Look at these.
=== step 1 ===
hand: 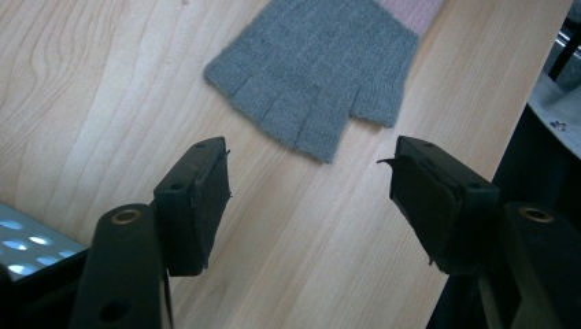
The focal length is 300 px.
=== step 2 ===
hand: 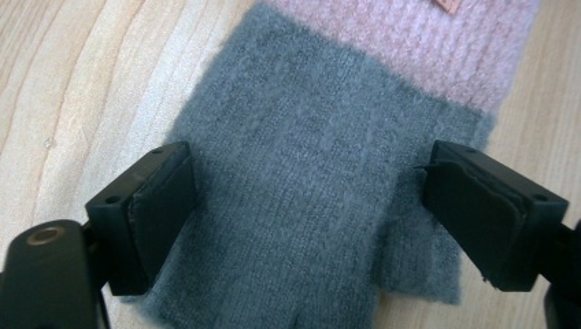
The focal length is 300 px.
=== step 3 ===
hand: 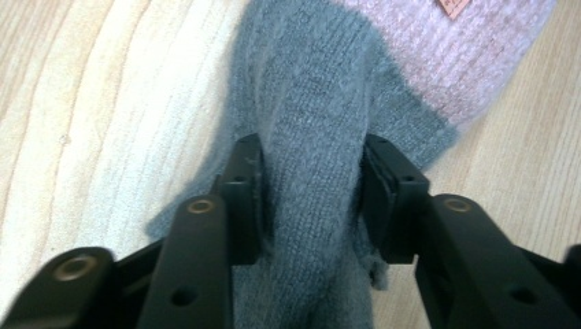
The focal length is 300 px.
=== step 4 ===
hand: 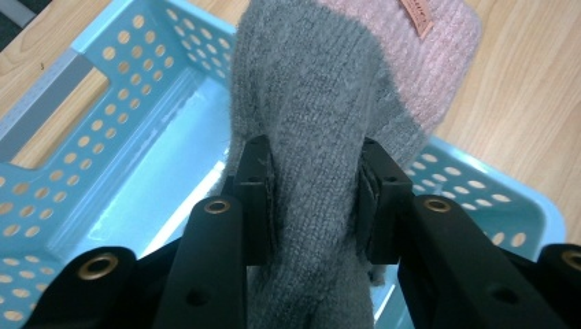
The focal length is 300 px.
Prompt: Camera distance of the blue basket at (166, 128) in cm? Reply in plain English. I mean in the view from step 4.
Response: That's 25.9 cm.

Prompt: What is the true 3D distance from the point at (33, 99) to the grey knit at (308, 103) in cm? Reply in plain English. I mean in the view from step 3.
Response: I'd say 10.9 cm.

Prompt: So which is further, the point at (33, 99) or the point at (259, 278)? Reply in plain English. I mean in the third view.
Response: The point at (33, 99) is further away.

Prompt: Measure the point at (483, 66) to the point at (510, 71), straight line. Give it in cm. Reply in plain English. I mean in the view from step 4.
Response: roughly 2.4 cm

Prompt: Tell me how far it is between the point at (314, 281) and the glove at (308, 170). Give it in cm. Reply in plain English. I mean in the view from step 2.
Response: Roughly 3.5 cm.

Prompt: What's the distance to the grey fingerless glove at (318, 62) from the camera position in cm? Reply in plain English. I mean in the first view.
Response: Close to 19.1 cm.

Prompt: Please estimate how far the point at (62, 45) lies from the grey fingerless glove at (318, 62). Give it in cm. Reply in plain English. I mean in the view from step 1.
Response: 15.1 cm

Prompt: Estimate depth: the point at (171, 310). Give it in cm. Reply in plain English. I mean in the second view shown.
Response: Somewhere near 9.3 cm.

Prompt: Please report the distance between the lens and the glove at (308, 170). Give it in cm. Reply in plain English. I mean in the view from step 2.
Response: Roughly 9.7 cm.

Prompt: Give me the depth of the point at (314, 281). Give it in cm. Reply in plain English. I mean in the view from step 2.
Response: It's about 9.4 cm away.

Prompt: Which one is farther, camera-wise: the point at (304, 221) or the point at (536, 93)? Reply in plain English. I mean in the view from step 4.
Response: The point at (536, 93) is the farther one.

